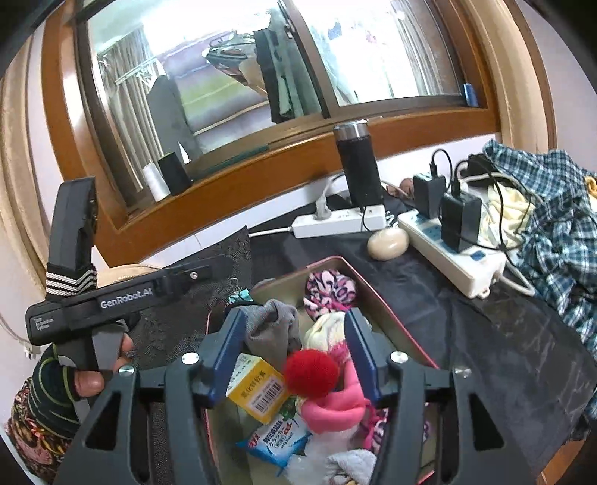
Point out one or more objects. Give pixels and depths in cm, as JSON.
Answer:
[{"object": "red pompom", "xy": [312, 371], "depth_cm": 15.3}]

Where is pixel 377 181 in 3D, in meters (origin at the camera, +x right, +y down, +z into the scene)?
(0.162, -0.142, 0.407)

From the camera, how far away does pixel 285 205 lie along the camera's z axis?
604 millimetres

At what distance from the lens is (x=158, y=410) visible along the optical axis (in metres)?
0.21

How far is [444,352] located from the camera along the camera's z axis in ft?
0.58

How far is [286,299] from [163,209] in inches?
17.43

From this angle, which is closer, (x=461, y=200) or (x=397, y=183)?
(x=461, y=200)

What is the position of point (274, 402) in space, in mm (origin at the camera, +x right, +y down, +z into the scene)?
(-16, 123, 161)

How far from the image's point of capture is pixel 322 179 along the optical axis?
0.59 meters

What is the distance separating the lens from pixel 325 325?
20.7cm

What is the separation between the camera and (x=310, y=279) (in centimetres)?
27.7

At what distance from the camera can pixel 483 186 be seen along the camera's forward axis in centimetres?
44.2

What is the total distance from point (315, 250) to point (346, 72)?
0.74m

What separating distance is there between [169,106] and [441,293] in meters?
1.79

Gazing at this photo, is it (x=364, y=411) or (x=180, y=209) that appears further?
(x=180, y=209)

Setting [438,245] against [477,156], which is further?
[477,156]

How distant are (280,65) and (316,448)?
96.8cm

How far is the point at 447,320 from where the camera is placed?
204 millimetres
